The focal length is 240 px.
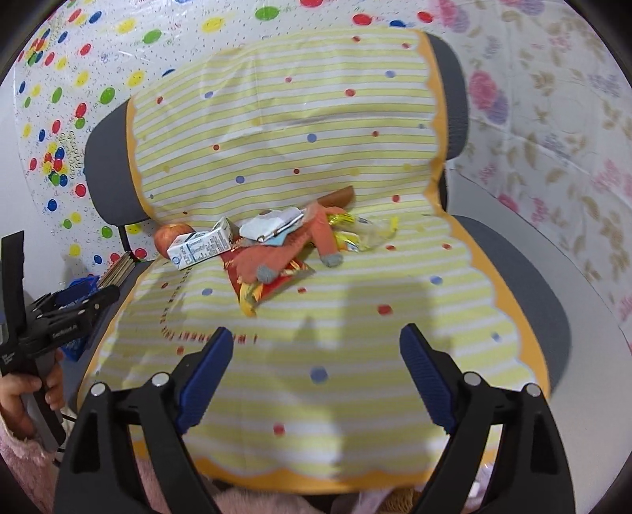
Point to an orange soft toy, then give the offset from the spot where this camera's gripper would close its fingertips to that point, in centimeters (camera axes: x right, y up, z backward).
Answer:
(300, 245), offset (-1.9, 6.3, -17.6)

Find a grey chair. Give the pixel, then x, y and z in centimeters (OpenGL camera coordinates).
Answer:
(514, 269), at (26.0, -0.3, -24.0)

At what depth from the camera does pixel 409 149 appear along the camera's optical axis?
34.6cm

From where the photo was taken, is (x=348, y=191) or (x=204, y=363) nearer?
(x=204, y=363)

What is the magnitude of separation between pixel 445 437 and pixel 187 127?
51.6 cm

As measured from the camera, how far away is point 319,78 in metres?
0.295

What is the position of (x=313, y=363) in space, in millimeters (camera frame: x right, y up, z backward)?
(-2, -89, -211)

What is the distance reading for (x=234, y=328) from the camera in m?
0.248

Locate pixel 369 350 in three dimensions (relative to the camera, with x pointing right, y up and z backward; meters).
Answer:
(0.051, -0.078, -0.215)

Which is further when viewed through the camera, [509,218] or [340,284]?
[509,218]

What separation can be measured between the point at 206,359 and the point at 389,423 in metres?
0.154

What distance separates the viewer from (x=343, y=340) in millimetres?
227

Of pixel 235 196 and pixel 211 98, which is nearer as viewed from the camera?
pixel 211 98

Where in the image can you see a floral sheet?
(553,150)

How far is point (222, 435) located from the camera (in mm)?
170

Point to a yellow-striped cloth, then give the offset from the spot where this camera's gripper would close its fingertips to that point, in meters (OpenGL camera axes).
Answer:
(300, 131), offset (-0.023, 0.246, -0.205)

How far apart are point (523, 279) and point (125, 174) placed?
69.7cm

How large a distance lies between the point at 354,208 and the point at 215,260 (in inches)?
10.00

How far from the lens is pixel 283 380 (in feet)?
0.657

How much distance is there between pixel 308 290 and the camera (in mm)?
285

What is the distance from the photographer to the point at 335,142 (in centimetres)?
34.8
